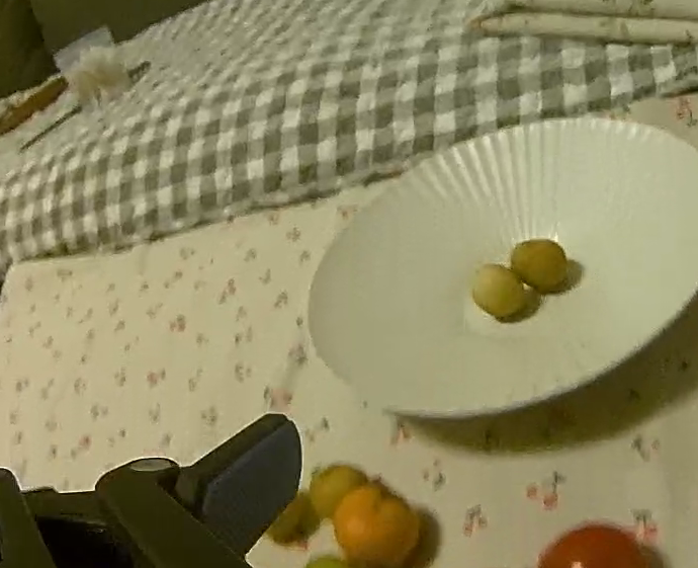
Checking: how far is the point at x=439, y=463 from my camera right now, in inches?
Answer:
It's about 12.9in away.
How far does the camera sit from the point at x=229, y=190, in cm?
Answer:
I'd estimate 58.9cm.
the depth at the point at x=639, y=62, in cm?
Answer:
Its depth is about 45.1cm.
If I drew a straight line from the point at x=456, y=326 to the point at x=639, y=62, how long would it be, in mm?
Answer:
About 224mm apart.
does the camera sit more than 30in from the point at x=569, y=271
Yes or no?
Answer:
no
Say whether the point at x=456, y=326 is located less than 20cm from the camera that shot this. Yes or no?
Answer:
no
